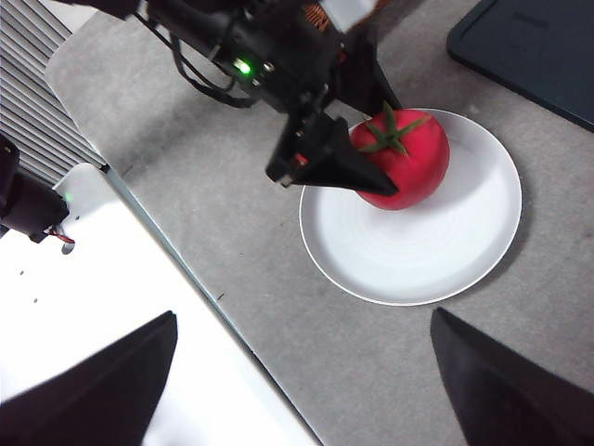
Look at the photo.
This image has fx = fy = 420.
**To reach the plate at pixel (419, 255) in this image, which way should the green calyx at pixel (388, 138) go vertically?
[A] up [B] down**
B

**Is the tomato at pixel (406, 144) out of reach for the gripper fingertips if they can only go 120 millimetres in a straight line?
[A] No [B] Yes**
B

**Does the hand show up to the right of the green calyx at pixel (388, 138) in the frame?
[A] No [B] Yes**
A

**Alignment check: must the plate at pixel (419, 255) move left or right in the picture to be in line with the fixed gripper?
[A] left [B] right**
A

